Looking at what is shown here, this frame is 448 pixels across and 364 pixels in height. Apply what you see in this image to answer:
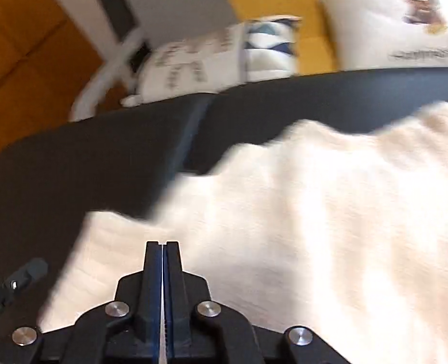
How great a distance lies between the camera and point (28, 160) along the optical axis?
63.6 centimetres

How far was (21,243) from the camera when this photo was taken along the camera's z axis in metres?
0.431

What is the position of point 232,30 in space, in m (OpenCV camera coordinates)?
(0.038, -0.391, 0.708)

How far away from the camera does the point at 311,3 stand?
0.732 m

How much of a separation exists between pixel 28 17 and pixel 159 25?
633 mm

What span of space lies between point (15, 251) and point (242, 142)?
433mm

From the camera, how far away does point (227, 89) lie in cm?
44.3

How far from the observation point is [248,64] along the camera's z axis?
64.7 cm

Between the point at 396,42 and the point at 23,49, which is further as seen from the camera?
the point at 23,49

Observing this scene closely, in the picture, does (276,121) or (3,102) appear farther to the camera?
(3,102)

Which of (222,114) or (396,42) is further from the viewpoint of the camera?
(396,42)

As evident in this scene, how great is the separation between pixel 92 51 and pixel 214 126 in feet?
4.058

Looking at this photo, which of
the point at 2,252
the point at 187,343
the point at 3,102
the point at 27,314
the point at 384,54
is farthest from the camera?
the point at 3,102

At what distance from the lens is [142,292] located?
87mm

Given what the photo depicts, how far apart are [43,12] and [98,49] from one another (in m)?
0.364

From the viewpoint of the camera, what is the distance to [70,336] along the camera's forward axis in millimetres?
63

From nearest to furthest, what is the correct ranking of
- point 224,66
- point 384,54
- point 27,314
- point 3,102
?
point 27,314 < point 384,54 < point 224,66 < point 3,102

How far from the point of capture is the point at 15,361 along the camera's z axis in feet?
0.161

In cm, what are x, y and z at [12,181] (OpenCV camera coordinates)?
(-52.9, 0.4, 61.4)

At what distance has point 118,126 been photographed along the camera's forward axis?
521 mm

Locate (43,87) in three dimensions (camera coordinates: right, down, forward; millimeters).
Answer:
(-749, -407, 1049)

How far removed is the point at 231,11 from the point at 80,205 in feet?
2.438

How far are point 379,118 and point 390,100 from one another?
0.033 m
